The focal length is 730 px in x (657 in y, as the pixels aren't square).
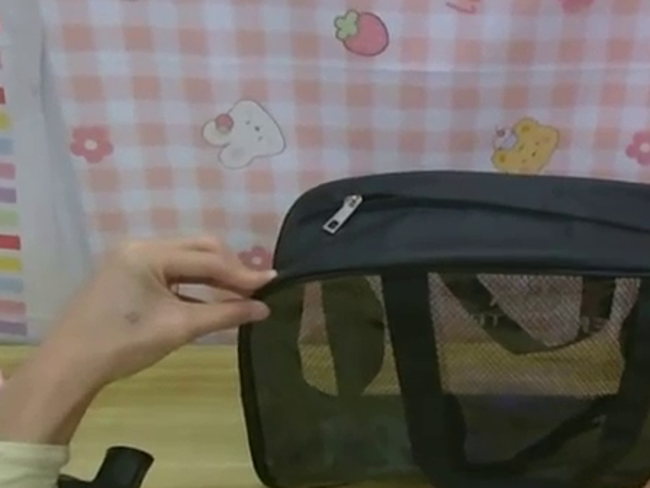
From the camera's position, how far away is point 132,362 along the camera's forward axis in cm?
42.1

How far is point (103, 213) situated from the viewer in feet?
2.40

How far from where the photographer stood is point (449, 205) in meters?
0.47

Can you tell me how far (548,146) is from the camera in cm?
66.2

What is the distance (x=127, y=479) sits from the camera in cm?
44.1

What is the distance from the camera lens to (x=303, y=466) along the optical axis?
55.9 cm

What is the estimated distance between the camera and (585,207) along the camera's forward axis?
1.486ft

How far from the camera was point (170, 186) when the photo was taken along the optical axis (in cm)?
71.1

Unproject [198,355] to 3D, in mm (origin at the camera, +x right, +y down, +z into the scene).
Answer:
(-124, 124, 777)

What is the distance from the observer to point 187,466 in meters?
0.61
